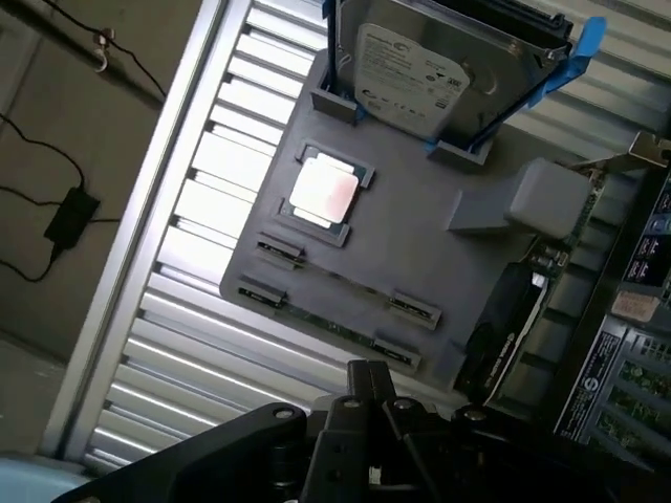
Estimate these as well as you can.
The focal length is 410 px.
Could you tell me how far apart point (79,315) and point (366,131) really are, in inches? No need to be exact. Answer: Looks like 48 inches.
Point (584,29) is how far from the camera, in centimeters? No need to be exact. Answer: It's about 15 centimeters away.
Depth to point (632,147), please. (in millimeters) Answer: It's roughly 192 millimeters from the lens.
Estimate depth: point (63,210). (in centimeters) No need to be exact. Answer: Somewhere near 118 centimeters.
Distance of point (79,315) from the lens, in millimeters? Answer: The depth is 1202 millimeters.
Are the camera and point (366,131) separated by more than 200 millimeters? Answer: Yep.
